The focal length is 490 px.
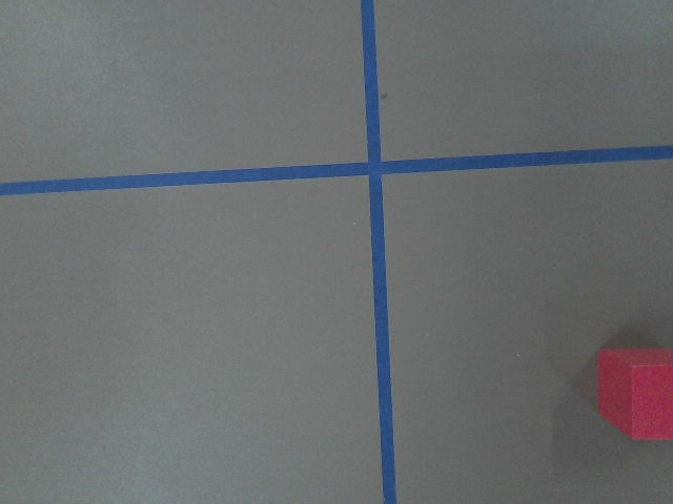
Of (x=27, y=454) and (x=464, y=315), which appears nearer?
(x=464, y=315)

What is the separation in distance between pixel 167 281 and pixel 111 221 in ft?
0.220

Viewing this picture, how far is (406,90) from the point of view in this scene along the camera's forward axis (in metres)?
0.376

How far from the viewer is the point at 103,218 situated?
0.393 m

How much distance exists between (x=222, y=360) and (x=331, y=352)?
87 millimetres

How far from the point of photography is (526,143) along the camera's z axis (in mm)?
371

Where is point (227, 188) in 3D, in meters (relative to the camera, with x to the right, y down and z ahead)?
(-0.086, -0.052, 0.386)

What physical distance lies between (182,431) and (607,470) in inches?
12.97

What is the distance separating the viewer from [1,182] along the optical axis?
0.397m

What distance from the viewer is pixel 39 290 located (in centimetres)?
39.7

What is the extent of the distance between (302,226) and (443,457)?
209 mm

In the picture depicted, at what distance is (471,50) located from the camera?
0.373 m

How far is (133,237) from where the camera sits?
39.1 centimetres

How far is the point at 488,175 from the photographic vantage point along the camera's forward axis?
0.373 meters

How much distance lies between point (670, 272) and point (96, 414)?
1.510 ft

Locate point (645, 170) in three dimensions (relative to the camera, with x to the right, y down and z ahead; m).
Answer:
(0.231, -0.063, 0.365)

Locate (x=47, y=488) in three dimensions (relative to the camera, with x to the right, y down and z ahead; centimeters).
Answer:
(-23.7, 19.3, 39.8)

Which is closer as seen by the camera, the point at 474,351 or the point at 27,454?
the point at 474,351

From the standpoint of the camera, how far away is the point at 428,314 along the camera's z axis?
376 mm

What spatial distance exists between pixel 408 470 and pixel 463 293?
144mm
